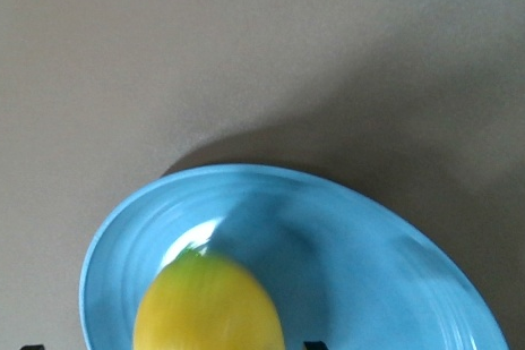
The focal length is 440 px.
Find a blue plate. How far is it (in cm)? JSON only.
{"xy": [354, 279], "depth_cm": 18.6}
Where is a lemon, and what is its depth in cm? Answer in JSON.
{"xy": [208, 349], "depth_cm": 16.0}
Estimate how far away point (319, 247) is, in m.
0.188
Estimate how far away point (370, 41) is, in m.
0.160
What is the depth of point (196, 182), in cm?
19.2
